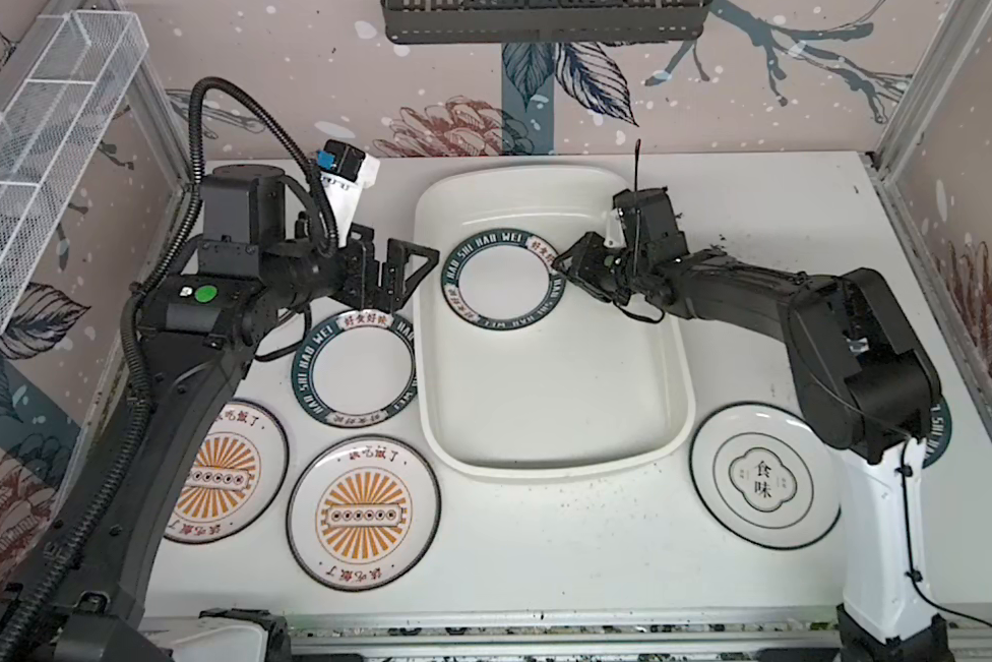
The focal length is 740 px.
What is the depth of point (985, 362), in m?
1.034
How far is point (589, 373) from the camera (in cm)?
97.6
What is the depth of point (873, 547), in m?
0.620
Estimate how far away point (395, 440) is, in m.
0.916
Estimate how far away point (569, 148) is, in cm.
125.8
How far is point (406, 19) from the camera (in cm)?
93.1
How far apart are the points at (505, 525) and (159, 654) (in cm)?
48.9
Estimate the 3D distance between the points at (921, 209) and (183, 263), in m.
1.123
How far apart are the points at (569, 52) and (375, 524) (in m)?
0.713
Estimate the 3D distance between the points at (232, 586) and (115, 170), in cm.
62.2
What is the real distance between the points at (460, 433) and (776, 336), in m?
0.449
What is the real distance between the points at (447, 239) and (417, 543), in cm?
43.4
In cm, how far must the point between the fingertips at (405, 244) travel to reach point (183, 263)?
23.8
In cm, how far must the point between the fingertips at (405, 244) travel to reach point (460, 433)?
29.1
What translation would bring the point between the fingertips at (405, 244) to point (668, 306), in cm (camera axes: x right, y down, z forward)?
28.5, 7.0, 5.0
